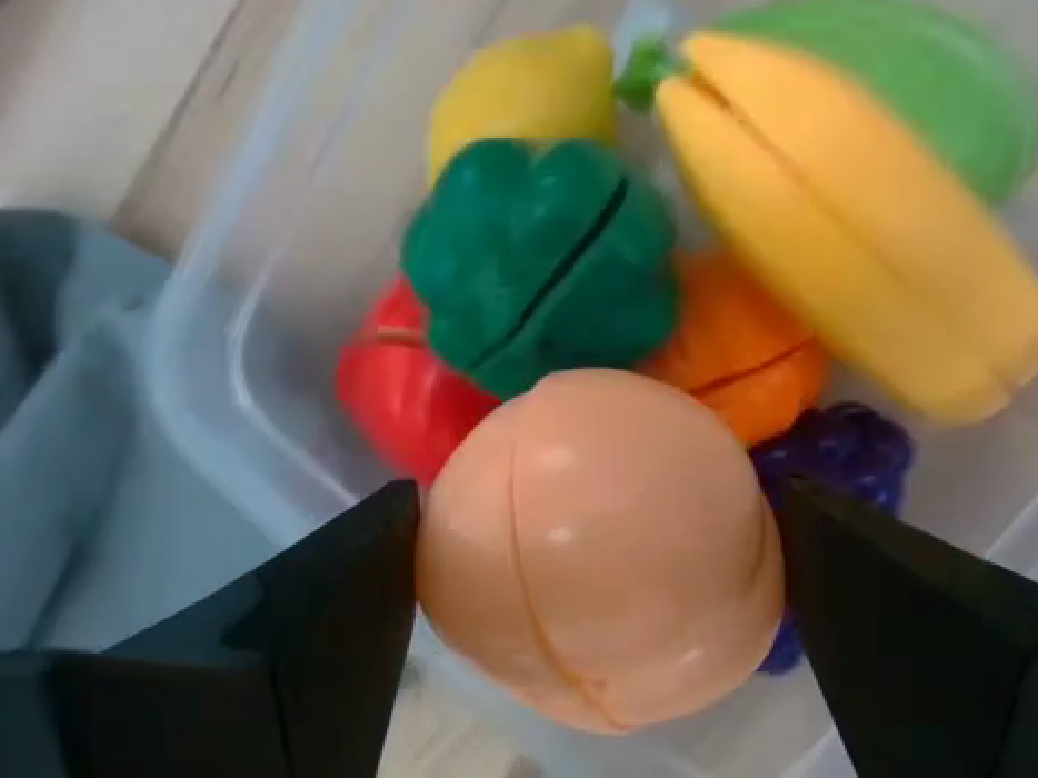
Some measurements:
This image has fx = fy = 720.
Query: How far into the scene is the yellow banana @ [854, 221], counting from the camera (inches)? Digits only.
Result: 4.2
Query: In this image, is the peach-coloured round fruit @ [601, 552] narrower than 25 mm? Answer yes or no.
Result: No
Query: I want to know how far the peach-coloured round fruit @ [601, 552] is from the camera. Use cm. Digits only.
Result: 8.8
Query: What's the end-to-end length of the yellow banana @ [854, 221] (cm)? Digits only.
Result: 7.6
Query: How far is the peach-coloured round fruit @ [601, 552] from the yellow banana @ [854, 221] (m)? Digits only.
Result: 0.062
